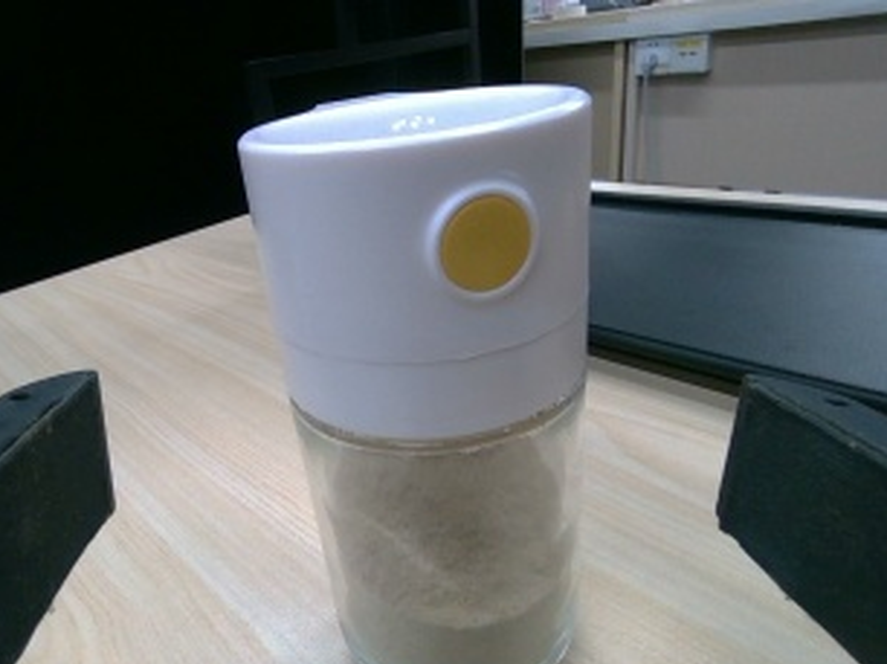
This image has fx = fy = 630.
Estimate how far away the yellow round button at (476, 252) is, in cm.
8.4
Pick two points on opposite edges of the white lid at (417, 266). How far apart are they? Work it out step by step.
Real size ≈ 4.9 cm
Endpoints: (271, 287), (586, 242)
Apparent size = √((586 - 271)² + (287 - 242)²) = 318 px
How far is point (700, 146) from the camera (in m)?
1.449
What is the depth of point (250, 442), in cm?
24.8
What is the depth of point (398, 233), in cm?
8.4
